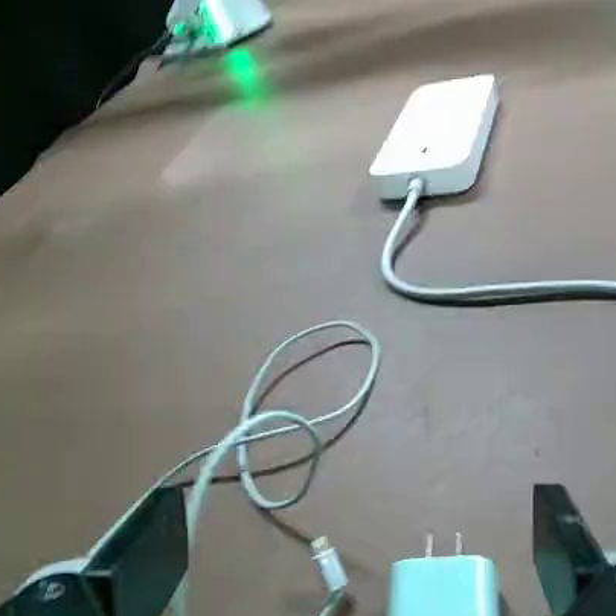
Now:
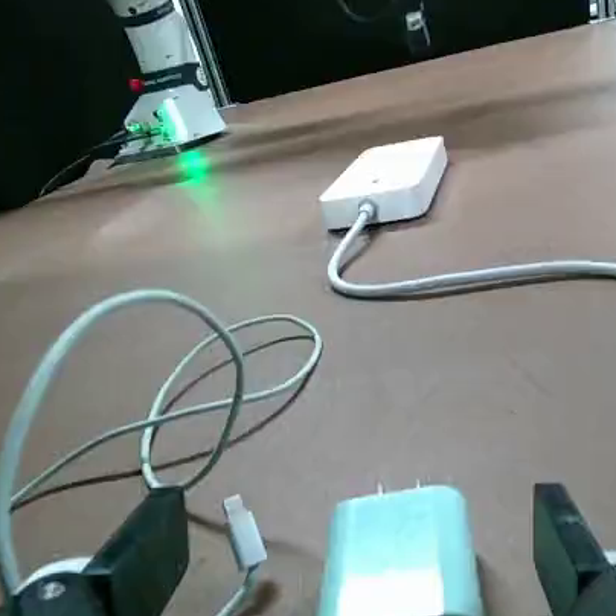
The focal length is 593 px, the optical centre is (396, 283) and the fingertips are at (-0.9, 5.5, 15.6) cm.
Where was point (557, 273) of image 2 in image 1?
[593, 290]
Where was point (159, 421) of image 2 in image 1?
[249, 439]
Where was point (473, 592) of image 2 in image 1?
out of view
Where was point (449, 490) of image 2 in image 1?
[482, 559]
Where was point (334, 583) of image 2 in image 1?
out of view
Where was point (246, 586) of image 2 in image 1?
[331, 602]
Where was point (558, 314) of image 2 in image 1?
[589, 344]
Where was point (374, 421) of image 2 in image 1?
[424, 453]
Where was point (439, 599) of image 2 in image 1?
out of view
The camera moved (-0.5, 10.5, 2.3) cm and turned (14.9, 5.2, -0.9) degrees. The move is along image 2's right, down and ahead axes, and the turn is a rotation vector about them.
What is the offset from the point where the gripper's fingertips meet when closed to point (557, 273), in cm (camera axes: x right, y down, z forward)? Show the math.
In image 1: (593, 290)
Lens distortion: small
Without the rotation = (593, 290) rotated by (-14.9, -5.2, 0.9) degrees = (539, 449)
Parallax in y = 449 - 273 = 176 px
Pixels from centre = 449 - 283 = 166 px
Depth = (focal length * move down - pixels from centre * move ahead) / parallax = (593 * 10.5 - 166 * 2.3) / 176 = (6226.5 - 381.8) / 176 = 5844.7 / 176 = 33.2 cm
Right of the camera = (x - centre x) * depth / focal length = (557 - 396) * 33.2 / 593 = 9.0 cm
Down from the camera = (y - centre y) * depth / focal length = (273 - 283) * 33.2 / 593 = -0.6 cm
From the fingertips = (right, down, depth) - fingertips = (9.0, -0.6, 33.2) - (-0.9, 5.5, 15.6) = (9.9, -6.1, 17.6) cm
Is that point where the fingertips would close? no
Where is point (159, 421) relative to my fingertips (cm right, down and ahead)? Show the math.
In image 1: (249, 439)
Lens distortion: small
Without the rotation = (249, 439) rotated by (-14.9, -5.2, 0.9) degrees = (165, 625)
Parallax in y = 625 - 421 = 204 px
Pixels from centre = 625 - 283 = 342 px
Depth = (focal length * move down - pixels from centre * move ahead) / parallax = (593 * 10.5 - 342 * 2.3) / 204 = (6226.5 - 786.6) / 204 = 5439.9 / 204 = 26.7 cm
Right of the camera: about -10.8 cm
Down from the camera: about 6.3 cm
From the fingertips = (right, down, depth) - fingertips = (-10.8, 6.3, 26.7) - (-0.9, 5.5, 15.6) = (-9.9, 0.8, 11.1) cm
Is that point where the fingertips would close? no
